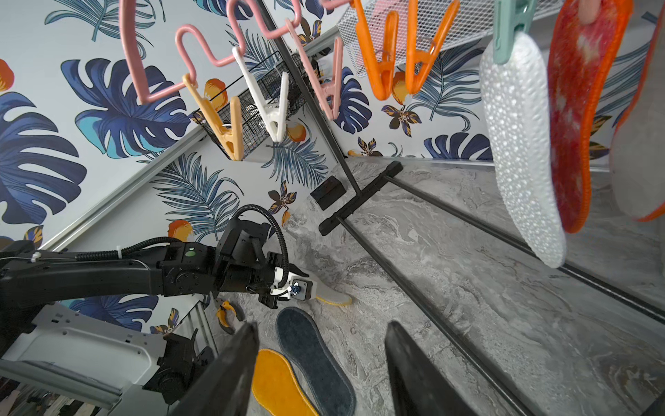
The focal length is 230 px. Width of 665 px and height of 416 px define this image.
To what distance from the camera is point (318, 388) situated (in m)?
0.41

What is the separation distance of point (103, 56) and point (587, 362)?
1.01 metres

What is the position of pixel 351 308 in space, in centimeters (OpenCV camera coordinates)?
(6.0, 20.3, 48.5)

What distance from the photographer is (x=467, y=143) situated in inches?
23.78

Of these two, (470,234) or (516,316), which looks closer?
(516,316)

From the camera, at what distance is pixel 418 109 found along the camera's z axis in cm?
63.5

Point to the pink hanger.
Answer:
[126,47]

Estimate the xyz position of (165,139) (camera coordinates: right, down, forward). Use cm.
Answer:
(-43.9, -16.7, 65.0)

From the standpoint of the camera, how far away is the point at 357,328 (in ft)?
1.48

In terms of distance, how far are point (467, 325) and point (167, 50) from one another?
0.89m

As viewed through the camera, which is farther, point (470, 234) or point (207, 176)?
point (207, 176)

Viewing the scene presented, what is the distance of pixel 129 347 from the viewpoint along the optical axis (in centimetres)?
40.2

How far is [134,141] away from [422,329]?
2.557ft

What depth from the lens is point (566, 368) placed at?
0.931ft

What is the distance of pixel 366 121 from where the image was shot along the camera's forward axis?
80.5 cm

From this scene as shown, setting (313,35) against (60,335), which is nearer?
(60,335)

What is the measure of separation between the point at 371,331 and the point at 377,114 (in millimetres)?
589

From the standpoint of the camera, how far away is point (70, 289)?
0.35 m
